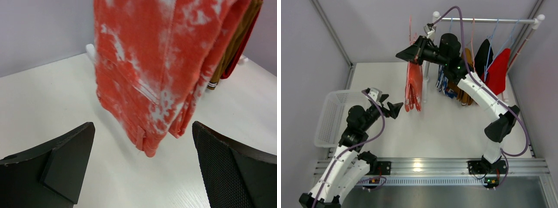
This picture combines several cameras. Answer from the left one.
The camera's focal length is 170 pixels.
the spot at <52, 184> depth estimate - 3.3 inches
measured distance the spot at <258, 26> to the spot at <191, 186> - 27.6 inches
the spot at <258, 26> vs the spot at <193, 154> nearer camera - the spot at <193, 154>
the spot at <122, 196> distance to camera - 14.0 inches
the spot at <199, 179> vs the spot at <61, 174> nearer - the spot at <61, 174>
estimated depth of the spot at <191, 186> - 15.0 inches
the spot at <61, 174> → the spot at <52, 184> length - 0.3 inches
